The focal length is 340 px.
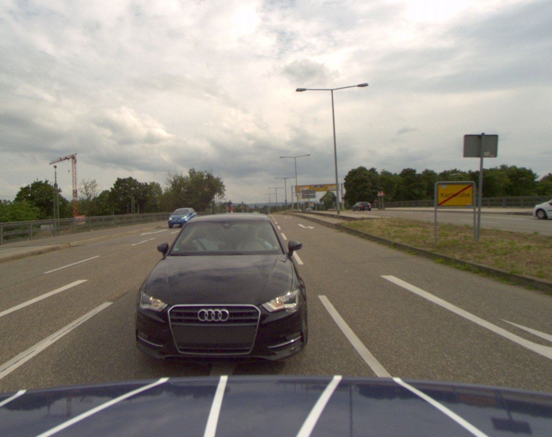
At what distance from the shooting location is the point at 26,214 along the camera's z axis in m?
62.6

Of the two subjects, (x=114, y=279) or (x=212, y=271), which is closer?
(x=212, y=271)

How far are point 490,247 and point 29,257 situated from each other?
14957mm

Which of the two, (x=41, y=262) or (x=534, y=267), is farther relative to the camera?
(x=41, y=262)

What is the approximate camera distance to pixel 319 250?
38.8 feet

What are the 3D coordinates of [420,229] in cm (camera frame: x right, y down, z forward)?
(554, 42, 1449)

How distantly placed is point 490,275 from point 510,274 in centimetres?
33

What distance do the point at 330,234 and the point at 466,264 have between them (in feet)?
29.3

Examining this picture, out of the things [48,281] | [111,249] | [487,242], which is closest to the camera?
[48,281]

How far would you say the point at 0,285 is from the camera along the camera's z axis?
7.34 metres

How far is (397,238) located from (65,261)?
11570 millimetres

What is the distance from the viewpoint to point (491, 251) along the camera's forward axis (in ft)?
30.6

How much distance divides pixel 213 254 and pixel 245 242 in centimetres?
103

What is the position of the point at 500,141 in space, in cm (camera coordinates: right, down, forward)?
(584, -208, 999)

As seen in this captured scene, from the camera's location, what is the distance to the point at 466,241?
35.6 ft

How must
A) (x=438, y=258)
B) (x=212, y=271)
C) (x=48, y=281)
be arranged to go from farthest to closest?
(x=438, y=258)
(x=48, y=281)
(x=212, y=271)

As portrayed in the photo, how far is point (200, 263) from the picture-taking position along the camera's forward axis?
501cm

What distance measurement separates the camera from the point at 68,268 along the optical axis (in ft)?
31.2

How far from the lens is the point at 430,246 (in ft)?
34.9

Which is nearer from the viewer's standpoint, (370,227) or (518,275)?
(518,275)

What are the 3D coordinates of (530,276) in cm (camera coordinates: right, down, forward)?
(454, 104, 704)

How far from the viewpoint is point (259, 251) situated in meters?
5.11

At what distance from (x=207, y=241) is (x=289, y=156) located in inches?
2322
